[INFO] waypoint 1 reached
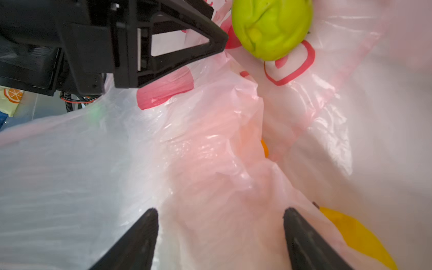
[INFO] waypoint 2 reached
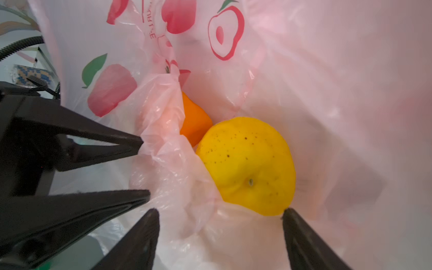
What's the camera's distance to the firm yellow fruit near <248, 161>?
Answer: 11 cm
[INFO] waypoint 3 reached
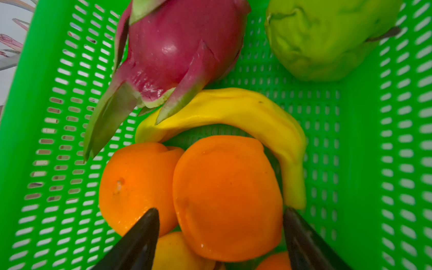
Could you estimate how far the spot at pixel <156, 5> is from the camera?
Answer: 9 cm
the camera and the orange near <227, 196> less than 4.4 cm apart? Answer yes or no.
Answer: No
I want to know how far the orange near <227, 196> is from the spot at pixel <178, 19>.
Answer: 10 cm
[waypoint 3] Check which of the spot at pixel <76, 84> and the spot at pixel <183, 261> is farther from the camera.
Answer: The spot at pixel <76, 84>
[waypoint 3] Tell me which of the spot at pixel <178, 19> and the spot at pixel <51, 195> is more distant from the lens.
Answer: The spot at pixel <51, 195>
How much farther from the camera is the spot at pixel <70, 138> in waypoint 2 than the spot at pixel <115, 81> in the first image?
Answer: 3 cm
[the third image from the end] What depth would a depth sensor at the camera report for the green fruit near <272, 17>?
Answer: 13 cm
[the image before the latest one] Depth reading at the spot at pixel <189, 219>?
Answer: 11 cm
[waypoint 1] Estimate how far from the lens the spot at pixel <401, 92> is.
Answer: 12 cm
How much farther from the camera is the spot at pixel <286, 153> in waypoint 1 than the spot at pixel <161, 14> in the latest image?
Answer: 6 cm
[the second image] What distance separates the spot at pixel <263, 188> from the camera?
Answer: 11 cm
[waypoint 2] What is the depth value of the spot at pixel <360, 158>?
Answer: 13 cm
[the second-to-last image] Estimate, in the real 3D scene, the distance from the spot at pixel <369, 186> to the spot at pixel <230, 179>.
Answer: 11 cm
